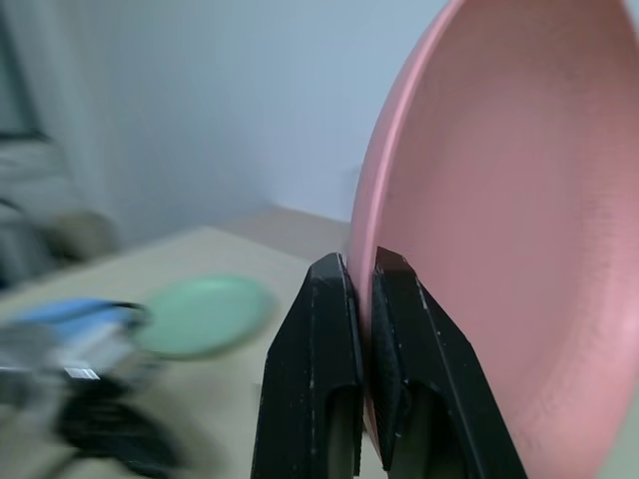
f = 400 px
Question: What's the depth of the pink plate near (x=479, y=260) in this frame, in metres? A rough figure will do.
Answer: 0.14 metres

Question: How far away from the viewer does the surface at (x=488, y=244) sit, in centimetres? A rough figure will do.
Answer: 14 centimetres

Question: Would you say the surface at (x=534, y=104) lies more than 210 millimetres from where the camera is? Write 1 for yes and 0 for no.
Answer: 0

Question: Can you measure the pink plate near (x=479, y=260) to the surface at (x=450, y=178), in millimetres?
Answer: 34 millimetres

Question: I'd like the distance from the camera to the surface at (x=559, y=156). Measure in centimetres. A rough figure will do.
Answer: 16 centimetres

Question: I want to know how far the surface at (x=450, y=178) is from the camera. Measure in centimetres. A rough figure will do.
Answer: 12 centimetres

